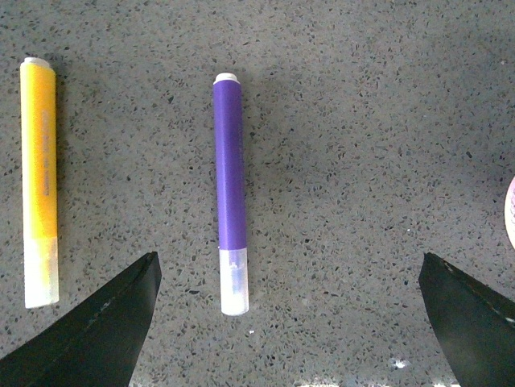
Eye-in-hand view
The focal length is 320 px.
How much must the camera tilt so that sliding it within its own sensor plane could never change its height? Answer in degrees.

Approximately 6°.

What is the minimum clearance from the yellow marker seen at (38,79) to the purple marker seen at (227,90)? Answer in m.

Approximately 0.086 m.

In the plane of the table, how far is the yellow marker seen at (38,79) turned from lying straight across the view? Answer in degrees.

Approximately 88°.

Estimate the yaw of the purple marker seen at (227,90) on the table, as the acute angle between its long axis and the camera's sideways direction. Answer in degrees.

Approximately 87°.

